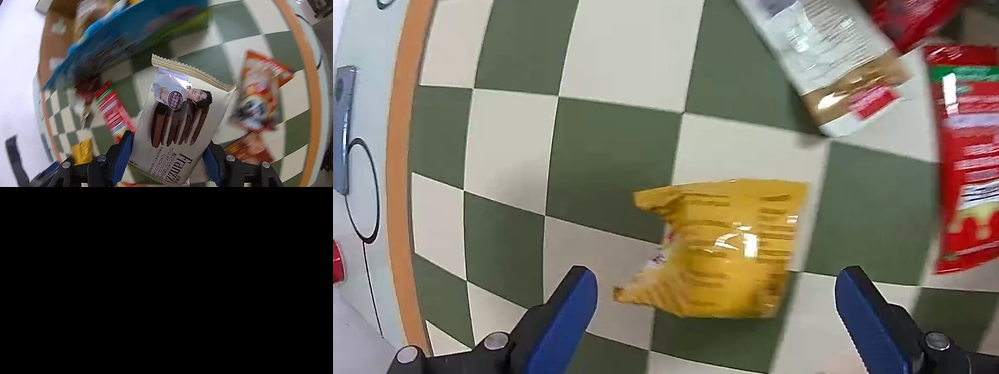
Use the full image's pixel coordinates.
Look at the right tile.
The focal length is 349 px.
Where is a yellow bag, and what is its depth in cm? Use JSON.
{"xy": [718, 247], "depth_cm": 13.7}
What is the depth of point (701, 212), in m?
0.14
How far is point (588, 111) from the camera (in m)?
0.18
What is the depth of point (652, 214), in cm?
18.4
